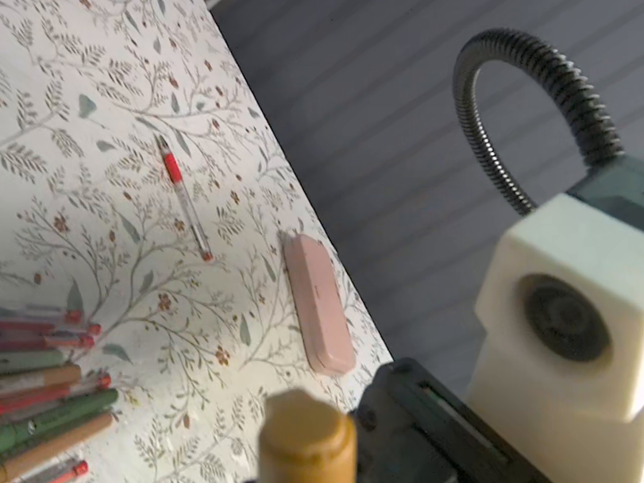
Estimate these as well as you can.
The depth of the surface at 215,479 is 42 cm.
distance from the surface at 291,62 to the surface at 5,193 is roughly 59 cm
The camera sees the surface at 387,171 at a depth of 85 cm.
